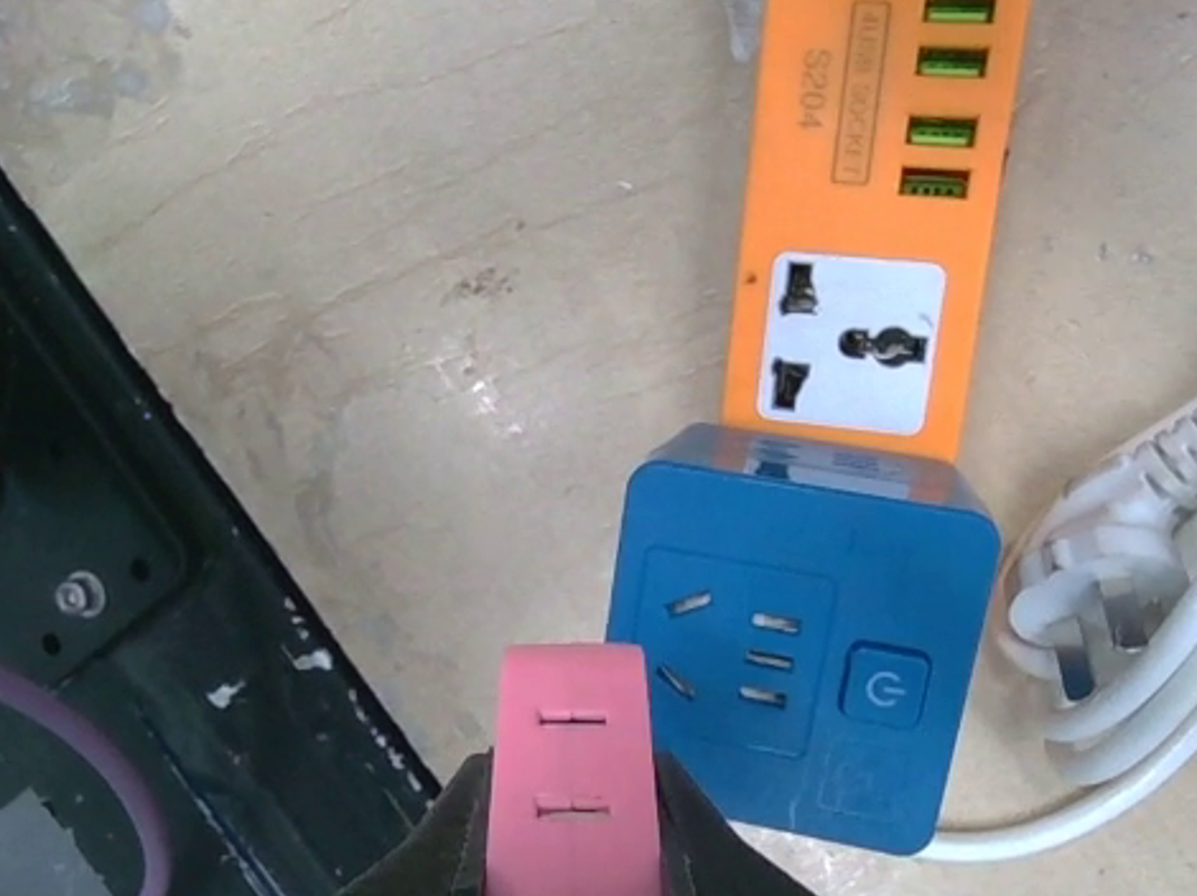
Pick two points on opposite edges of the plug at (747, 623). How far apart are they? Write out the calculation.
True size ≈ 5.8 cm
Edges: (611, 596), (971, 668)
Apparent size = sqrt((971 - 611)^2 + (668 - 596)^2) = 367 px
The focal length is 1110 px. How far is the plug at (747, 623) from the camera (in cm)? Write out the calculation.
Distance = focal length * true size / apparent size = 1110 * 5.8 / 367 = 17.5 cm
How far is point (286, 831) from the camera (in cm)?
31.9
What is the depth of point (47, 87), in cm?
28.9
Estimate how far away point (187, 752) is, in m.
0.32
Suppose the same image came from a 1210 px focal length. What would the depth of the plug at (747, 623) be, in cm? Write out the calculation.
Distance = focal length * true size / apparent size = 1210 * 5.8 / 367 = 19.1 cm
